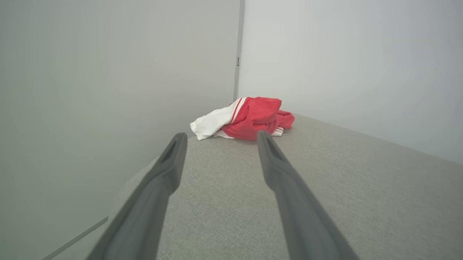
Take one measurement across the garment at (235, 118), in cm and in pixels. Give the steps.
Actual size ~ 23.8 cm
Edges: (195, 120), (294, 117)
Size in pixels = sqrt((294 - 195)**2 + (120 - 117)**2) = 99 px
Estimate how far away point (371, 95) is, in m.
0.582
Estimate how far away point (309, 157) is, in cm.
34.0
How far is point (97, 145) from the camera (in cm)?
42.6
